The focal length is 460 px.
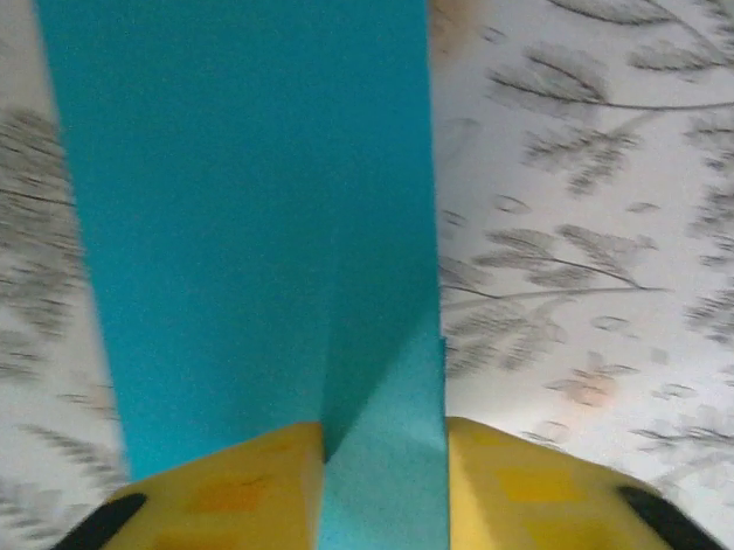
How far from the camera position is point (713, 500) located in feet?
0.365

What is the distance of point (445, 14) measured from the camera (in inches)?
3.86

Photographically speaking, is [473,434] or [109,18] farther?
[109,18]

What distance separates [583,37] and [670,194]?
39mm

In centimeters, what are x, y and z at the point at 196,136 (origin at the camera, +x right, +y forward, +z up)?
(-4.1, 10.8, 3.3)

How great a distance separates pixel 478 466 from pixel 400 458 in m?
0.040

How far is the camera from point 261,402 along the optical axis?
0.116 meters

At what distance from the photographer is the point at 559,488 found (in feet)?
0.224

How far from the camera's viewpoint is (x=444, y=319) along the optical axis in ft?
0.363

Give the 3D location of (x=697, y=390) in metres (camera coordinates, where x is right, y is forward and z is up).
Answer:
(0.079, 0.107, -0.028)

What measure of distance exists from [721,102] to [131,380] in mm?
156

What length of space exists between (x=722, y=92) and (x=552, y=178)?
3.8 centimetres

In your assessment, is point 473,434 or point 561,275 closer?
point 473,434

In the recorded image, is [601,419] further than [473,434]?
Yes

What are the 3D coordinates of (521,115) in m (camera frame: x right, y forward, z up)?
(0.034, 0.100, 0.035)

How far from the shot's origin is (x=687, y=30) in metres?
0.093

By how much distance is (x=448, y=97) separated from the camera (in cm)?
10.1

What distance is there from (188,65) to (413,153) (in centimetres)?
5.6

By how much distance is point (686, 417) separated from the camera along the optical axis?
0.108 meters

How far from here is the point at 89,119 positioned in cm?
11.2

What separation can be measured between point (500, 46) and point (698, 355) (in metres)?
0.085
